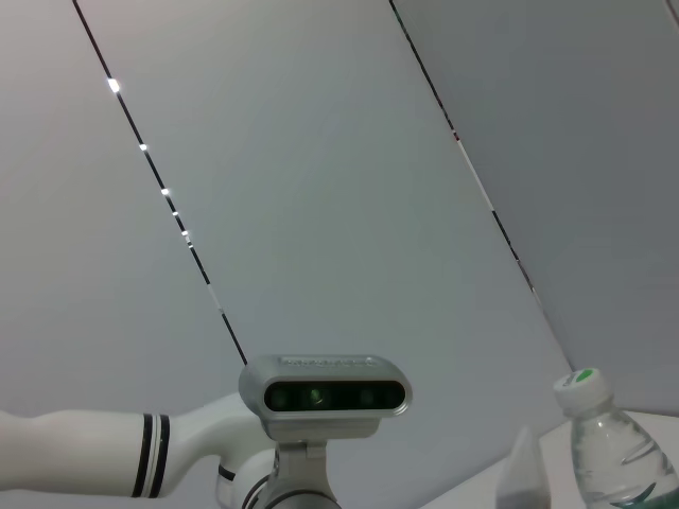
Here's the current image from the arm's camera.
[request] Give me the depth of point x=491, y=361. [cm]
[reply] 87.5
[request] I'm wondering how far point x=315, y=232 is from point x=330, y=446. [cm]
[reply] 27.9
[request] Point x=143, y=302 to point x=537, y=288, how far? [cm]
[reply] 52.3
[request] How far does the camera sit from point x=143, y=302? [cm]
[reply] 80.0
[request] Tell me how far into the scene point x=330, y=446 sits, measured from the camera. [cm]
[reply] 83.2
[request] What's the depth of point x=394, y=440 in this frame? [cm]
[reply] 84.4
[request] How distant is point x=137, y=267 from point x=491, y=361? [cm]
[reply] 48.0
